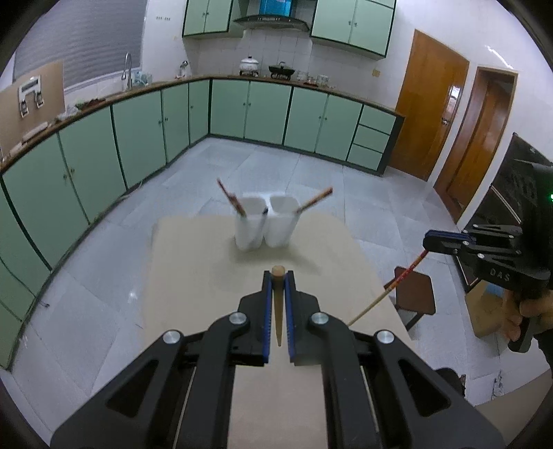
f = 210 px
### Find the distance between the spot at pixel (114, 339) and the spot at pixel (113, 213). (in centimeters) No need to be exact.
About 95 centimeters apart.

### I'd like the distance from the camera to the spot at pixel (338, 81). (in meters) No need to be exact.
Close to 2.07 meters.

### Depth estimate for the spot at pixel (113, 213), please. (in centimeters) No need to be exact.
I'd estimate 122 centimeters.

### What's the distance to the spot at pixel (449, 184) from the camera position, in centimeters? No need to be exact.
I'd estimate 227 centimeters.

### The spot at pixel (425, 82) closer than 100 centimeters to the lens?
Nope

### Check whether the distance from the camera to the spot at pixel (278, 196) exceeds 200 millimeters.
Yep

